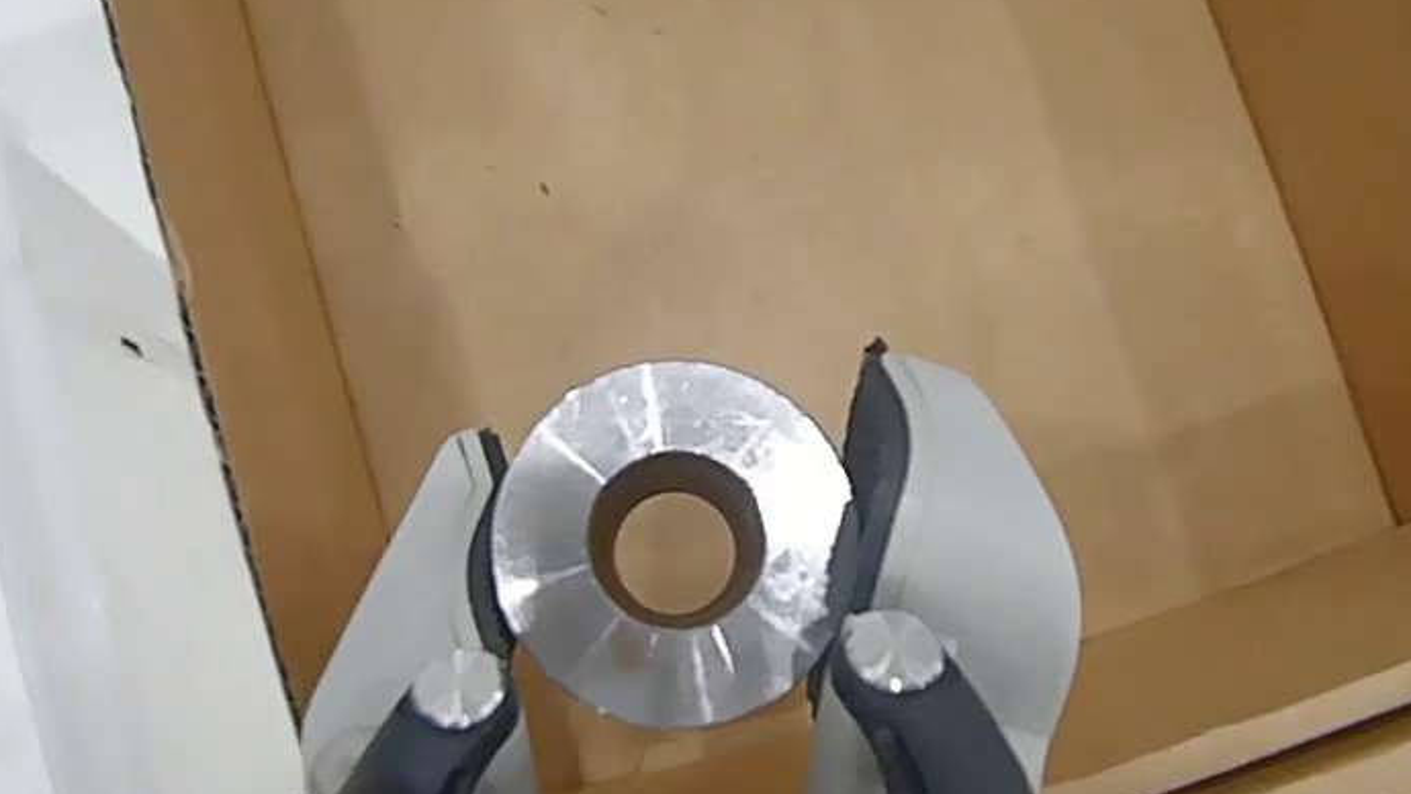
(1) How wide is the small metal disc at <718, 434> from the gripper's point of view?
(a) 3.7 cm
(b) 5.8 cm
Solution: (a) 3.7 cm
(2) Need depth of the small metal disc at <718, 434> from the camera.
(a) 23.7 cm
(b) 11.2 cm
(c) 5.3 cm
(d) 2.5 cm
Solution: (b) 11.2 cm
